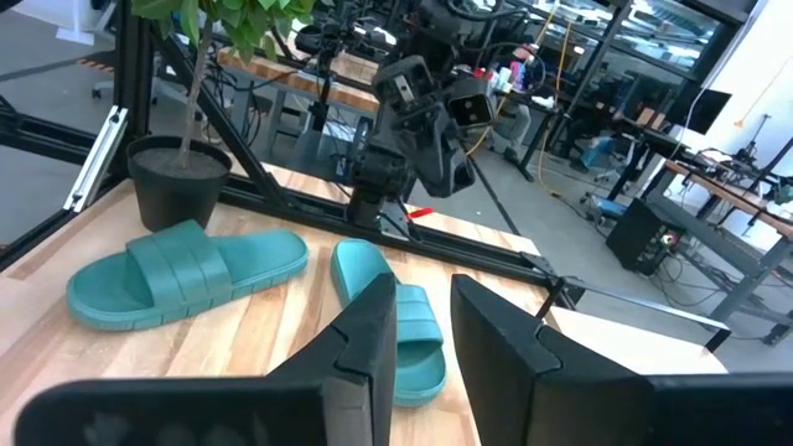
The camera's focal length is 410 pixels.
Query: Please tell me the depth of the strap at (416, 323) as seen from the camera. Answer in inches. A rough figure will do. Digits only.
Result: 18
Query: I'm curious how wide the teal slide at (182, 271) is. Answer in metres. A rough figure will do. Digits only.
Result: 0.10
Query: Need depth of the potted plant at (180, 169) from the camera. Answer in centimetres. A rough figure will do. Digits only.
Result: 50
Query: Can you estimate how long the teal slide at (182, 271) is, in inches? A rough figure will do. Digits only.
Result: 10
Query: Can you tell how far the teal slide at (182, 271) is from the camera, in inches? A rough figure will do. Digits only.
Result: 16
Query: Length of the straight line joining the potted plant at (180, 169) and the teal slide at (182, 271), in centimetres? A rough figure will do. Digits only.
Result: 16
